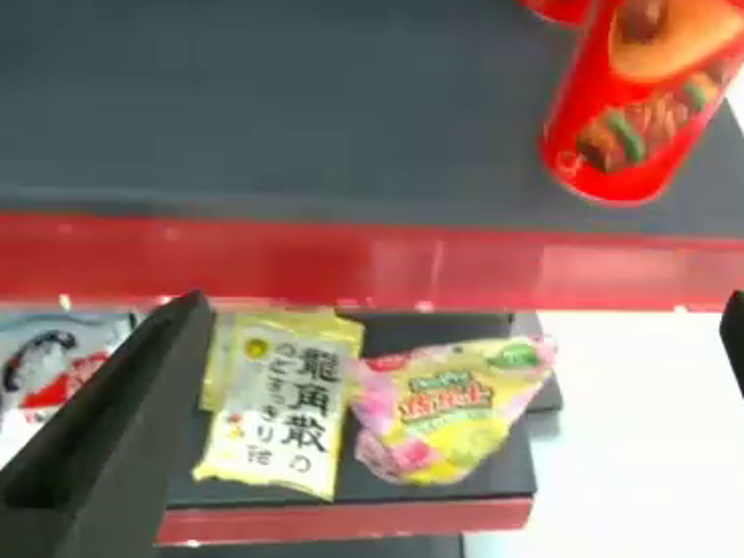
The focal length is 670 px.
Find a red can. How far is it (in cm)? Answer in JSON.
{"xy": [678, 25], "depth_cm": 24.0}
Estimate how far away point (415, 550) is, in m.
1.026
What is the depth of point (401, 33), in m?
0.359
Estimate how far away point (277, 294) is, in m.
0.293
